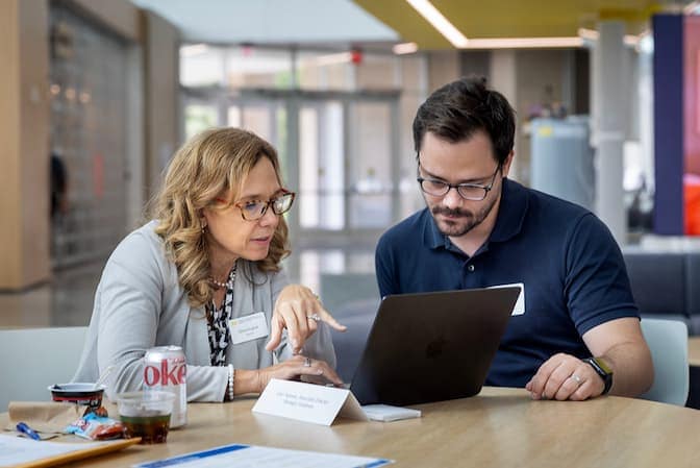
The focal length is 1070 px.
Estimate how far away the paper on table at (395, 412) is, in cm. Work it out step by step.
Opposite edges: (364, 413), (421, 413)
Physical size ≈ 11.7 cm
Size in the image = 421 − 364 = 57 px
Distance = focal length × physical size ÷ size in the image = 1070 × 11.7 ÷ 57 = 219.6 cm
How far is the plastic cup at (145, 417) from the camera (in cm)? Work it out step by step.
Opposite edges: (118, 412), (172, 412)
Physical size ≈ 9.9 cm
Size in the image = 172 − 118 = 54 px
Distance = focal length × physical size ÷ size in the image = 1070 × 9.9 ÷ 54 = 196.2 cm
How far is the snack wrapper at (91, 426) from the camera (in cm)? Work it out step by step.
Opposite edges: (68, 425), (123, 436)
Physical size ≈ 10.3 cm
Size in the image = √((123 − 68)² + (436 − 425)²) = 56 px
Distance = focal length × physical size ÷ size in the image = 1070 × 10.3 ÷ 56 = 196.8 cm
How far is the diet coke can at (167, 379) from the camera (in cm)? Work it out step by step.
Opposite edges: (168, 345), (170, 428)
Physical size ≈ 16.1 cm
Size in the image = √((170 − 168)² + (428 − 345)²) = 83 px
Distance = focal length × physical size ÷ size in the image = 1070 × 16.1 ÷ 83 = 207.6 cm
